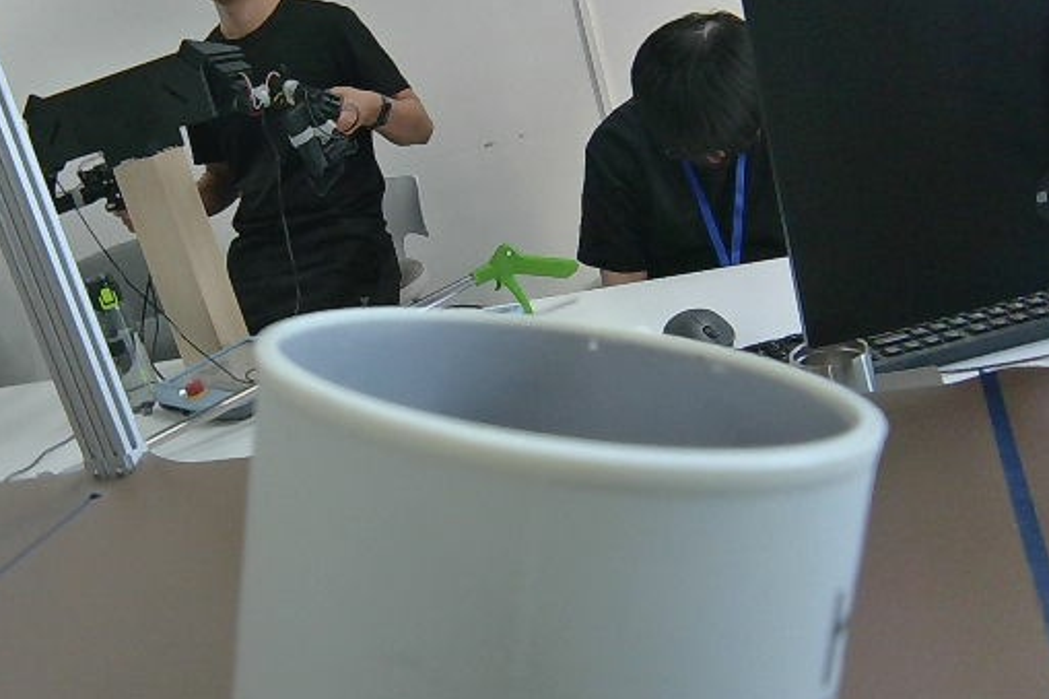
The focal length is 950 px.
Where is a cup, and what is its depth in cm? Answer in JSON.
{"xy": [536, 537], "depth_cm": 10.3}
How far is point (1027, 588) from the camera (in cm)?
45.9
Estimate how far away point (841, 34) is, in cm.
65.4
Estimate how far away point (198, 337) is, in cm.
172.3
